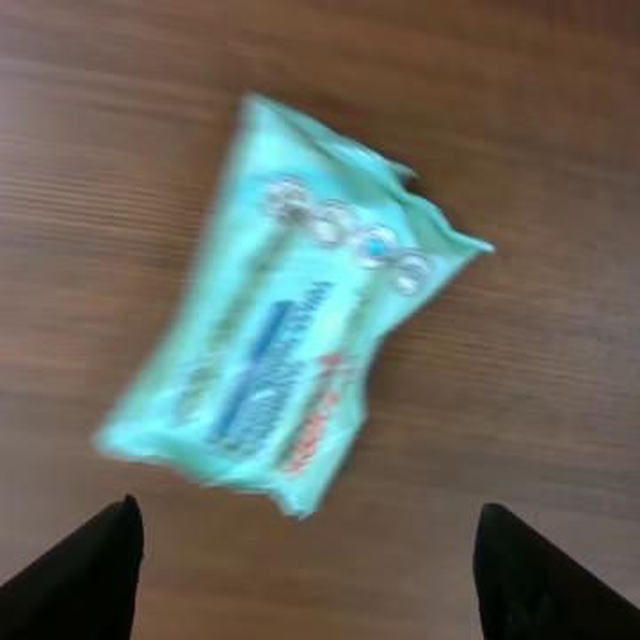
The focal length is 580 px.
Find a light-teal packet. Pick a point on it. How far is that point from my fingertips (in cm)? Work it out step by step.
Where the fingertips would meet: at (306, 529), depth ≈ 9.5 cm
Light-teal packet: at (331, 249), depth ≈ 17.5 cm
Forward = object depth − fingertip depth = 17.5 − 9.5 = 8.0 cm
Right of the fingertips ≈ 0.7 cm
Down from the fingertips ≈ -5.5 cm
Distance = √(forward² + right² + down²) = √(8.0² + 0.7² + (-5.5)²) = 9.7 cm
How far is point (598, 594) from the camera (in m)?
0.06
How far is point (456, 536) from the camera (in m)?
0.23
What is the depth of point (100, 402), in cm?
20.8
